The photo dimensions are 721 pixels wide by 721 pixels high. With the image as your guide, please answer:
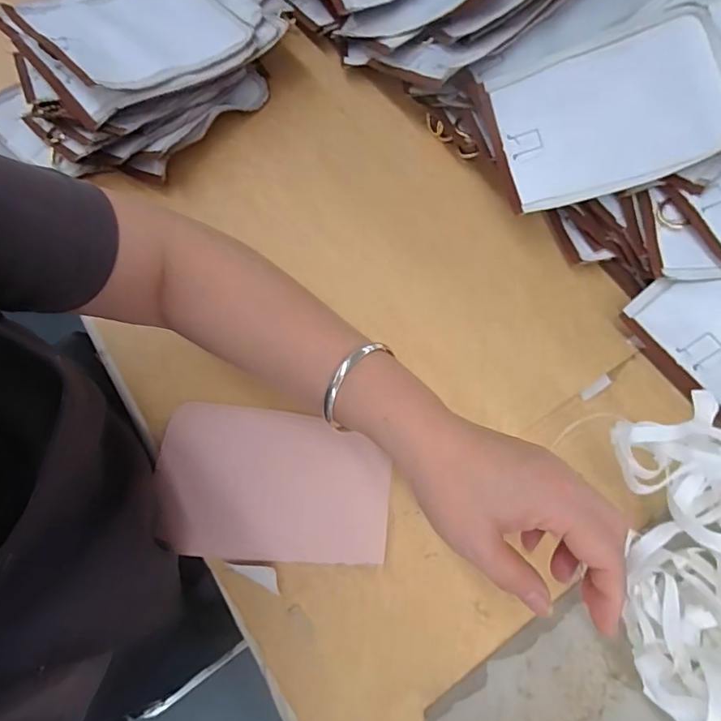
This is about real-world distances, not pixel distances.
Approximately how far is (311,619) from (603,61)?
1.632 ft

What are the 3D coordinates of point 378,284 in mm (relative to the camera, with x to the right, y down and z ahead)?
(16, -70, 469)

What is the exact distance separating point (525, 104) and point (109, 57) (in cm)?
35.5

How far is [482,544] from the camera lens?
0.246 meters

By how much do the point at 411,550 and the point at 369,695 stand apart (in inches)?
3.90

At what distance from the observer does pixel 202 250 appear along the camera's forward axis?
0.298 m

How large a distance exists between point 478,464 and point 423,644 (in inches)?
6.95

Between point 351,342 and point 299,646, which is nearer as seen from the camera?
point 351,342

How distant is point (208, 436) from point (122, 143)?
280 mm

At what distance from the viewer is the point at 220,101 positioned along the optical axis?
1.626ft

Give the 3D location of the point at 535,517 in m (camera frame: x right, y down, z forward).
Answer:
(0.084, 0.076, 0.239)

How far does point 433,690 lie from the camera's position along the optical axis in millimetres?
334

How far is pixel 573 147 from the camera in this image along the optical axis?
42.5 centimetres

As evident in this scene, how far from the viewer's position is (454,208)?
47.9cm

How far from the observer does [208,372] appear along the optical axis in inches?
16.62

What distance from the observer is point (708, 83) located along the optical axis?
0.396 meters

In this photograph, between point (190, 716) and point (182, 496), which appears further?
point (190, 716)

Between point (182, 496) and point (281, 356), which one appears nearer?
point (281, 356)

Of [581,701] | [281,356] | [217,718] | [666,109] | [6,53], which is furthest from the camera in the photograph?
[6,53]

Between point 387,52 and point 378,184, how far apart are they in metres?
0.126

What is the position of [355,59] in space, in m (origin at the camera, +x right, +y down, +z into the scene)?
(-0.006, -0.308, 0.526)

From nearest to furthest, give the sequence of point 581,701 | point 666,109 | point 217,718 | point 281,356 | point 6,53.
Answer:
point 281,356
point 581,701
point 666,109
point 217,718
point 6,53

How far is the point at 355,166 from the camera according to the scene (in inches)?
19.77
